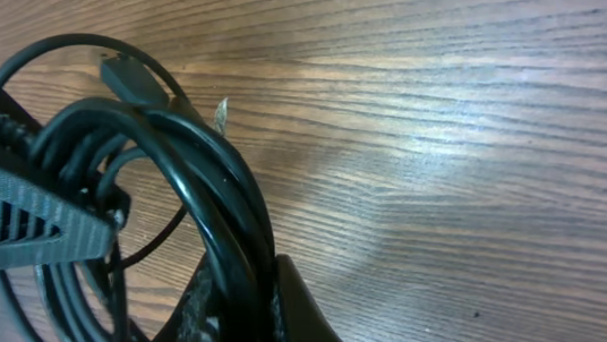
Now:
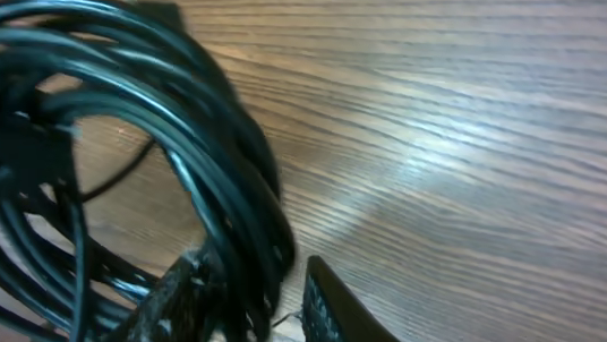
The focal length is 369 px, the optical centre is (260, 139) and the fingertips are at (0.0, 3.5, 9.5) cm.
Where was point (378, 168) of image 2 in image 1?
[311, 156]
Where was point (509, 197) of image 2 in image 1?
[438, 164]
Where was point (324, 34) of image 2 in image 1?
[245, 33]
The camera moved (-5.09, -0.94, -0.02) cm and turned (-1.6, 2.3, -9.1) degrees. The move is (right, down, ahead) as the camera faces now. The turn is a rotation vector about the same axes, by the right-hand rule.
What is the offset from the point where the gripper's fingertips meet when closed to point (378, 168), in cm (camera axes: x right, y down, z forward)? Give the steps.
Match in image 1: (311, 156)
Lens distortion: small
Corrected for the turn = (311, 156) rotated by (1.6, -2.3, 9.1) degrees = (293, 152)
Disparity in x = 293 - 378 = -85 px
Pixels from centre = 293 - 260 = 33 px
Depth = (focal length * move right - pixels from centre * move ahead) / disparity = (369 * (-5.09) - 33 * (-0.02)) / (-85) = (-1878.21 - (-0.66)) / (-85) = -1877.55 / (-85) = 22.1 cm
Right of the camera = (x - centre x) * depth / focal length = (378 - 260) * 22.1 / 369 = 7.1 cm
Down from the camera = (y - centre y) * depth / focal length = (168 - 139) * 22.1 / 369 = 1.7 cm
Offset = (right, down, depth) - fingertips = (7.1, 1.7, 22.1) - (0.0, 3.5, 9.5) = (7.1, -1.8, 12.6) cm
Between the fingers? no
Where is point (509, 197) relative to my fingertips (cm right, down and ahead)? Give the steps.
Match in image 1: (438, 164)
Lens distortion: small
Corrected for the turn = (438, 164) rotated by (1.6, -2.3, 9.1) degrees = (415, 179)
Disparity in x = 415 - 509 = -94 px
Pixels from centre = 415 - 260 = 155 px
Depth = (focal length * move right - pixels from centre * move ahead) / disparity = (369 * (-5.09) - 155 * (-0.02)) / (-94) = (-1878.21 - (-3.1)) / (-94) = -1875.11 / (-94) = 19.9 cm
Right of the camera = (x - centre x) * depth / focal length = (509 - 260) * 19.9 / 369 = 13.4 cm
Down from the camera = (y - centre y) * depth / focal length = (197 - 139) * 19.9 / 369 = 3.1 cm
Offset = (right, down, depth) - fingertips = (13.4, 3.1, 19.9) - (0.0, 3.5, 9.5) = (13.4, -0.4, 10.4) cm
Between the fingers? no
